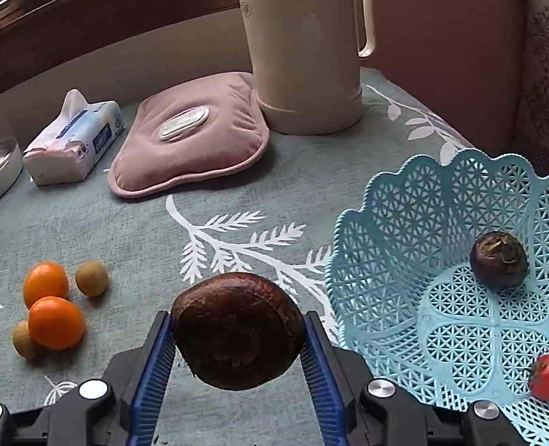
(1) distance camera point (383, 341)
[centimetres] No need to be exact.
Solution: 18 centimetres.
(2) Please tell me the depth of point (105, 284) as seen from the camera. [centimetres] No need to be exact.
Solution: 25 centimetres.
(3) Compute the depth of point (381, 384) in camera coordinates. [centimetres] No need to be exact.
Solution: 8 centimetres.
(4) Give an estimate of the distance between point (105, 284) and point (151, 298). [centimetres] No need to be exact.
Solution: 4 centimetres.
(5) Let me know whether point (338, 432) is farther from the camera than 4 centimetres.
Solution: Yes.
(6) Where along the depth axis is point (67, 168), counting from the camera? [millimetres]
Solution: 371 millimetres.
